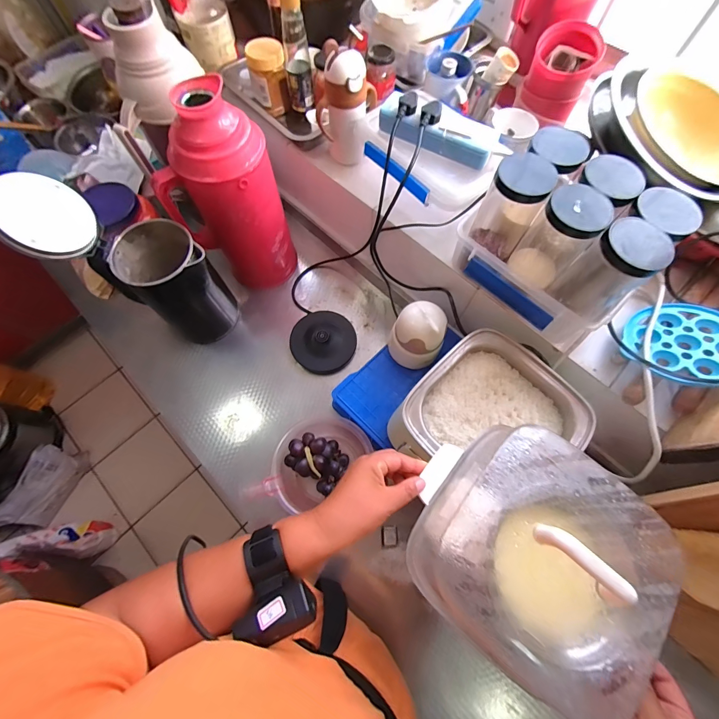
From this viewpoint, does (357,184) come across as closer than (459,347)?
No

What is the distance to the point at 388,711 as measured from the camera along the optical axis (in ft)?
1.150

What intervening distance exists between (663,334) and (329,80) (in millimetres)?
647

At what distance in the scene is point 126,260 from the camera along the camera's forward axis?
22.37 inches

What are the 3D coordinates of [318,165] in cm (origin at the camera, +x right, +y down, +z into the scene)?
(-8.1, -38.4, 65.8)

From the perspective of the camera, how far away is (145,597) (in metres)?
0.287

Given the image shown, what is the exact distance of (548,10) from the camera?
22.40 inches

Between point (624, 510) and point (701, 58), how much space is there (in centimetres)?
79.8

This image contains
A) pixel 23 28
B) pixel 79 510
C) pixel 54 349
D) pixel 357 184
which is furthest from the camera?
pixel 54 349

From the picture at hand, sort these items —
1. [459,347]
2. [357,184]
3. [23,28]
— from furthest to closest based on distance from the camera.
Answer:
1. [23,28]
2. [357,184]
3. [459,347]

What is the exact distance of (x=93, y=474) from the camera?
51.55 inches

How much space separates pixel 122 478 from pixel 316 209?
1336 millimetres

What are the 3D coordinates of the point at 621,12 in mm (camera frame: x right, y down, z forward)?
(490, -647, 619)

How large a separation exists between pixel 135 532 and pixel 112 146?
4.169 ft

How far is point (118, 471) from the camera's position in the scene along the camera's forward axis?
1355 mm

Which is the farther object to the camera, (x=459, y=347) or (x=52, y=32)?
(x=52, y=32)

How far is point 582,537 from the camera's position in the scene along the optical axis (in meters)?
0.322

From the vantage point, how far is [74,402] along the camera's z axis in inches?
58.81

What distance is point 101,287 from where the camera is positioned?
74.8cm

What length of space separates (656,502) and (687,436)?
0.100 metres

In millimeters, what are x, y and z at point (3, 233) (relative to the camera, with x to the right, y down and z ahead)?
(-454, -161, 422)

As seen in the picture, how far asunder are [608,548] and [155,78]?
88.0 cm

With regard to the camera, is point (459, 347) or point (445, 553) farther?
point (459, 347)
